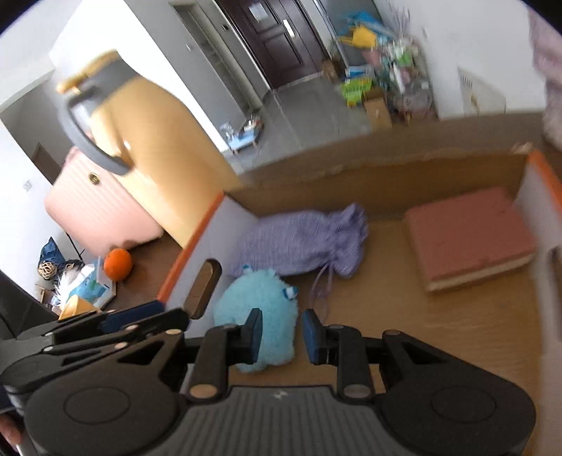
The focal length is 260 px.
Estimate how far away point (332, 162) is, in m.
0.358
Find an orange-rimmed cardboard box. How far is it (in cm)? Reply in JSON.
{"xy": [500, 323], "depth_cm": 13.6}
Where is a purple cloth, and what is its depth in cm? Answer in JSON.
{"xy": [297, 242], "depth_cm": 23.0}
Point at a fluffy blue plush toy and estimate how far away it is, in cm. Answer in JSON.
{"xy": [262, 290], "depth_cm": 20.9}
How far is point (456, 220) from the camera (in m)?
0.172
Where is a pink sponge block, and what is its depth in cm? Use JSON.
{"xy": [473, 236], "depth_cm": 15.7}
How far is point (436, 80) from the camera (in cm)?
114.6
